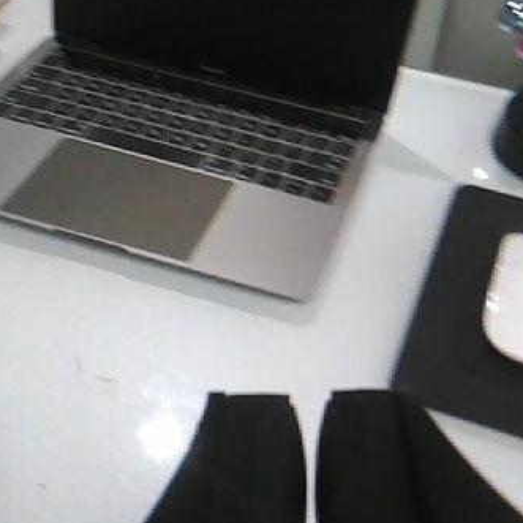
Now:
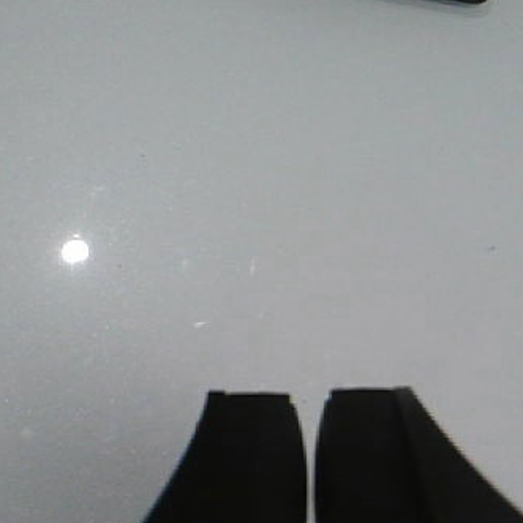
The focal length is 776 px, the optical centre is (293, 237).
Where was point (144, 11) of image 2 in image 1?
hidden
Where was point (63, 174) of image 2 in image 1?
out of view
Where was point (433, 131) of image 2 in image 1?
out of view
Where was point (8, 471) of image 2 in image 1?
out of view
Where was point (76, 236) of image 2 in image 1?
out of view
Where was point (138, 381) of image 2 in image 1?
out of view
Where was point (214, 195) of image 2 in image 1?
out of view
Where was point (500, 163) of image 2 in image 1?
out of view
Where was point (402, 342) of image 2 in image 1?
out of view
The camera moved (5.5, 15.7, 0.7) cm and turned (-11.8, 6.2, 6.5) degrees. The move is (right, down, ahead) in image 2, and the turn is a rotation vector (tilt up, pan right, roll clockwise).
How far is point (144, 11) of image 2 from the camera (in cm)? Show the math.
Same point in image 1: hidden, so can't triangulate
Depth ≈ 42.9 cm
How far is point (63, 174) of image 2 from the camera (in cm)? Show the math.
Same point in image 1: out of view, so can't triangulate
Depth ≈ 36.4 cm
